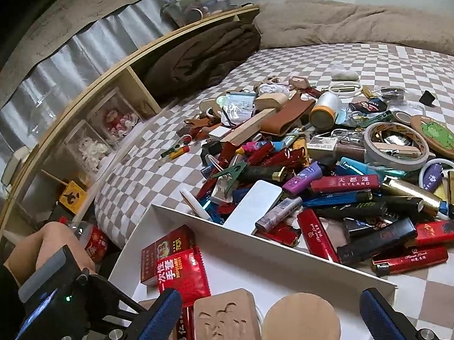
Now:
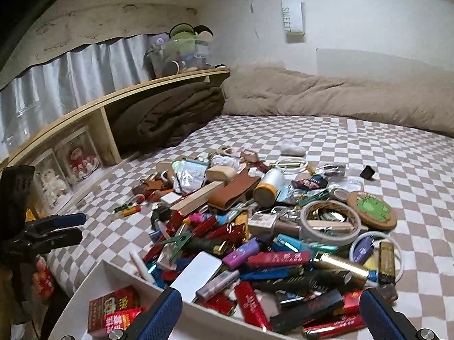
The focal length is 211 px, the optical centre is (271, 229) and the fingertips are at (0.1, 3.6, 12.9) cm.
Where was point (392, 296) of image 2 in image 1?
out of view
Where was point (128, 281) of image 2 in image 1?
[182, 220]
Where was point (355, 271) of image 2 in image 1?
[426, 200]
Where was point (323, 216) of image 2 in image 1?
[387, 139]
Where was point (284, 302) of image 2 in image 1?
[353, 231]
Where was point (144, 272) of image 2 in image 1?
[198, 209]
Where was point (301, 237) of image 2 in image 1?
[366, 160]
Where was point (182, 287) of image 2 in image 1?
[242, 218]
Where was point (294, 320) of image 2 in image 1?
[364, 251]
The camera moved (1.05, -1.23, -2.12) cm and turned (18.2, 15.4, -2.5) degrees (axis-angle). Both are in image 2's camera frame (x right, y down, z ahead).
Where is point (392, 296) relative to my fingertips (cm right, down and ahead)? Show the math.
Same point in image 1: out of view, so can't triangulate
Depth by eye ≈ 20.1 cm
Right of the camera ≈ 13.6 cm
Down from the camera ≈ 7.6 cm
Offset = (right, down, depth) − fingertips = (13.6, 7.6, 20.1) − (0.1, 3.6, 12.9) = (13.5, 4.0, 7.2) cm
Between the fingers? no
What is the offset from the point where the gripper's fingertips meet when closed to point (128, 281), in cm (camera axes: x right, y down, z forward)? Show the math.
Same point in image 1: (182, 220)
Lens distortion: too large to triangulate
Depth by eye ≈ 22.7 cm
Right of the camera ≈ -19.1 cm
Down from the camera ≈ 6.9 cm
Offset = (right, down, depth) − fingertips = (-19.1, 6.9, 22.7) − (0.1, 3.6, 12.9) = (-19.2, 3.3, 9.8) cm
Between the fingers? no
